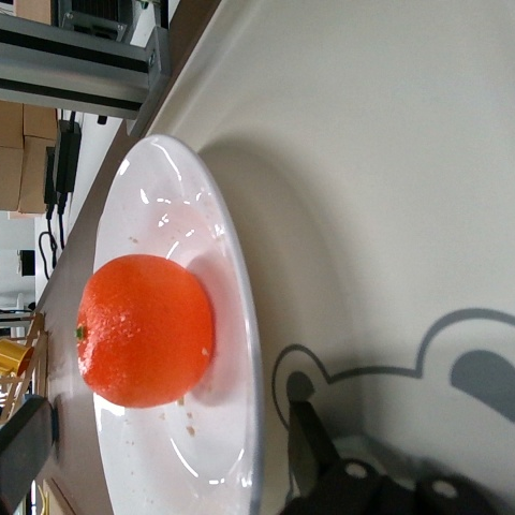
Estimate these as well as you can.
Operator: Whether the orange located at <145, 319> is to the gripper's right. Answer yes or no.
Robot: no
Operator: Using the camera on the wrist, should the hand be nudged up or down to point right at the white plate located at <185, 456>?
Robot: down
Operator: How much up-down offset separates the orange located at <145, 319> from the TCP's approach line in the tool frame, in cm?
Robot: 3.3 centimeters up
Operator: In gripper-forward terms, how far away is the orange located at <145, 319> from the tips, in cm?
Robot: 1.6 centimeters
